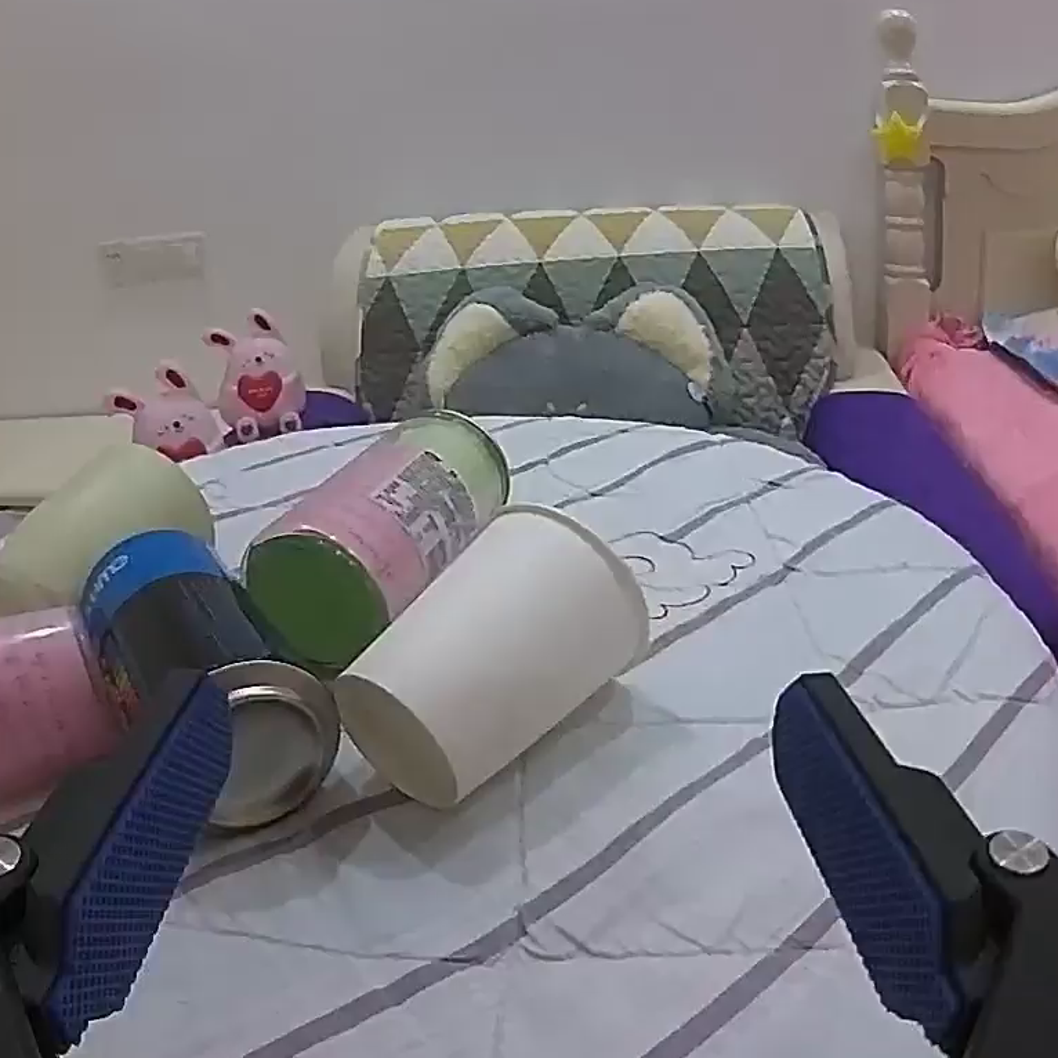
Q1. If the image is turned a quarter turn counterclockwise, does the white paper cup at (532, 616) end up higher or lower than the pink cup at (11, 703)?
A1. Higher

Q2. Assuming x increases rightward, does the pink cup at (11, 703) have a larger x-coordinate than the image's centre pixel?
A2. No

